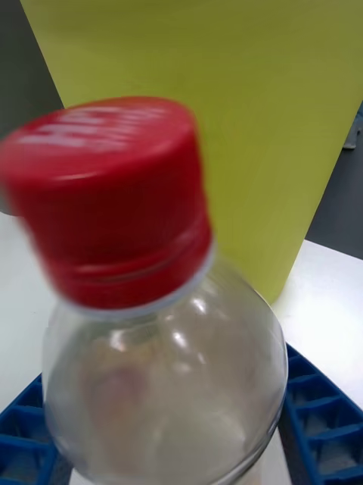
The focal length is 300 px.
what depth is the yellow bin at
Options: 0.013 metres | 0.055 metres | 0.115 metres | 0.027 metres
0.115 metres
